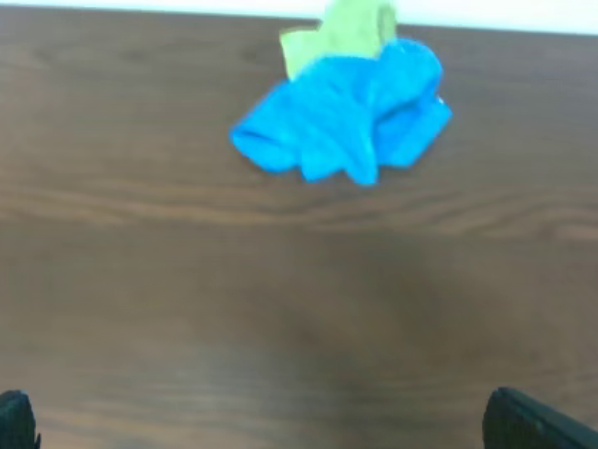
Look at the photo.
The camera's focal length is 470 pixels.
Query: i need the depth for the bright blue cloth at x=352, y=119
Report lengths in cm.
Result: Approximately 41 cm
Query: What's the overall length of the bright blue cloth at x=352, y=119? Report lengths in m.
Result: Approximately 0.19 m
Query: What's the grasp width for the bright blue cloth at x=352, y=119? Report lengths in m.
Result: Approximately 0.12 m
